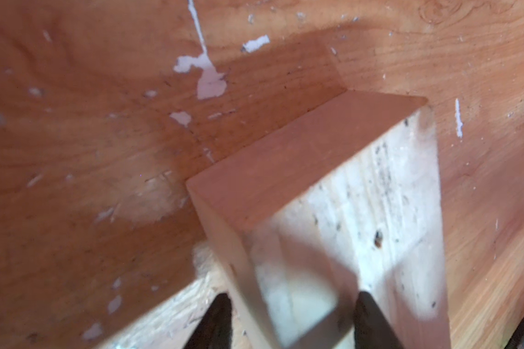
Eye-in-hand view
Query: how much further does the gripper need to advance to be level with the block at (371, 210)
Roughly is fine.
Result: 0.01 m forward.
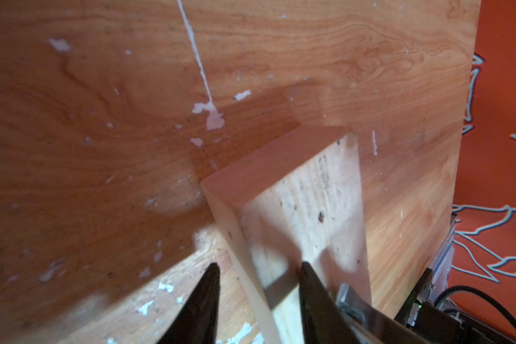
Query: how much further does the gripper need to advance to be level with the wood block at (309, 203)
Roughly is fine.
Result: 0.01 m forward.
